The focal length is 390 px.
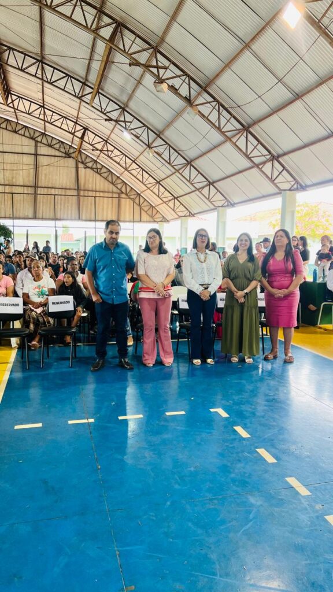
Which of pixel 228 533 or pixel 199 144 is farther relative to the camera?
pixel 199 144

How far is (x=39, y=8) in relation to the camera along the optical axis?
9.52 metres

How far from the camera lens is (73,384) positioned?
3.93 metres

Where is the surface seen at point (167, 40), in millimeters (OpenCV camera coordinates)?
(20, -5961, 9180)

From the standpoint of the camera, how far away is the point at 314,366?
4.65m

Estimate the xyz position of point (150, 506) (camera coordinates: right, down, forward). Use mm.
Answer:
(-85, 1132, 2111)

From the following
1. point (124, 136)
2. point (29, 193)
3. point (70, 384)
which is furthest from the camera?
point (29, 193)

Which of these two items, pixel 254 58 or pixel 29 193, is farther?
pixel 29 193

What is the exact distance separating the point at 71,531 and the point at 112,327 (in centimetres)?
352

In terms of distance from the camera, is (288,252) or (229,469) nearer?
(229,469)

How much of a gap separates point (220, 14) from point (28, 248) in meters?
12.3

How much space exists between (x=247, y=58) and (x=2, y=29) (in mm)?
7284

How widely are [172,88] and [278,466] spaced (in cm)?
1018

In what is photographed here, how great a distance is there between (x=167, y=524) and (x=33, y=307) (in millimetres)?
3683

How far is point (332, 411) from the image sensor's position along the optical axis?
11.0 ft

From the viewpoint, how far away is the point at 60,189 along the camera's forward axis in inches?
841

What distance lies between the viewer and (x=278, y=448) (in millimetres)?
2734

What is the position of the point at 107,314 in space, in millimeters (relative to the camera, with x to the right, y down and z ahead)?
(-653, 209, 4371)

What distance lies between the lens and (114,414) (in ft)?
10.7

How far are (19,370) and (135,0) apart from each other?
8.08m

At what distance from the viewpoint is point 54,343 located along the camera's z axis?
562cm

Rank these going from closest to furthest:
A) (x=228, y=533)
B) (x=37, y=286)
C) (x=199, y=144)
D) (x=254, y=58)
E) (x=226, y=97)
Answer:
(x=228, y=533) < (x=37, y=286) < (x=254, y=58) < (x=226, y=97) < (x=199, y=144)

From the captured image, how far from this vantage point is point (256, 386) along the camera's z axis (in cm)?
395
